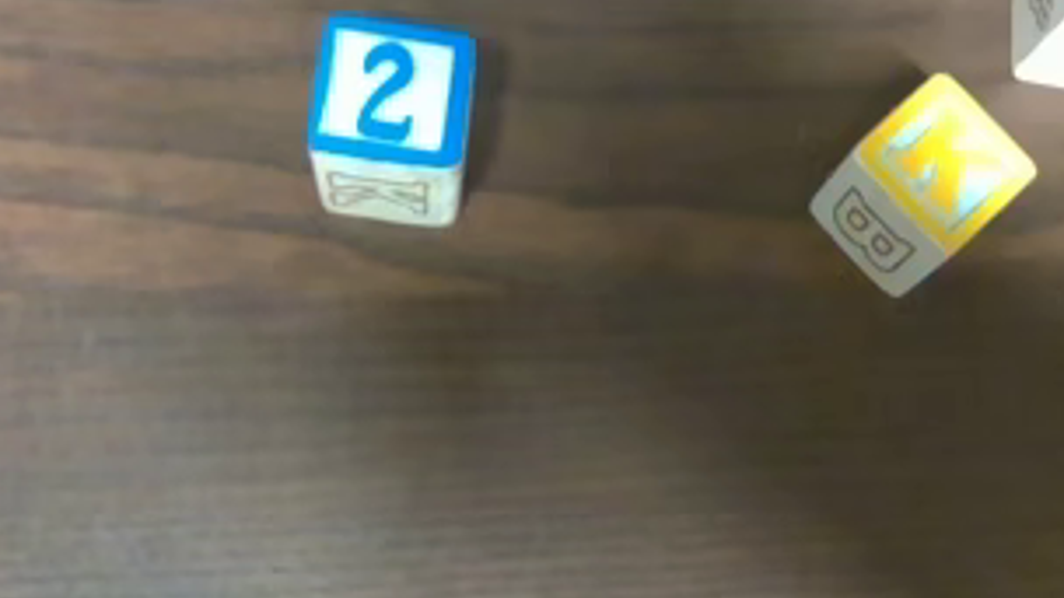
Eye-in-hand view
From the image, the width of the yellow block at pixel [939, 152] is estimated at 0.030 meters.
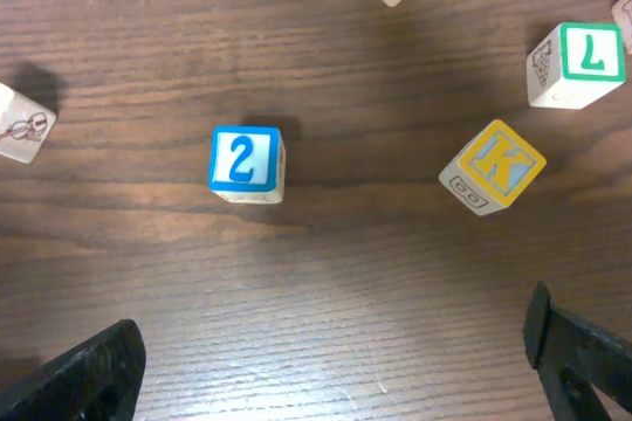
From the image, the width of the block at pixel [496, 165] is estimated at 0.040 meters.
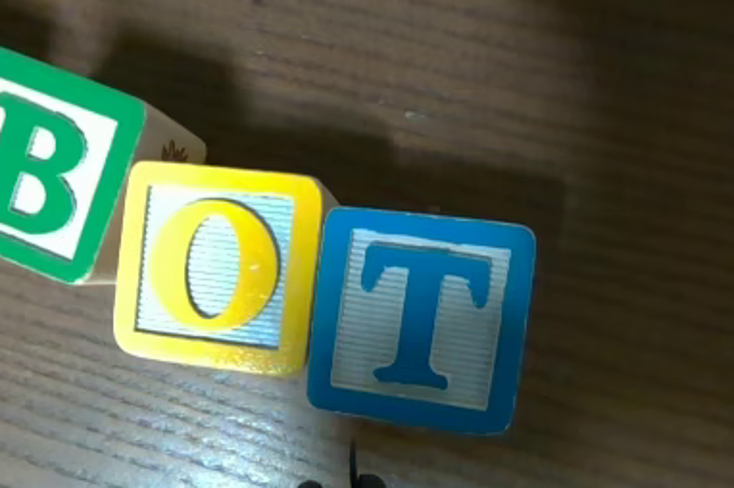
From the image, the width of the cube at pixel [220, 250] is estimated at 0.029 meters.
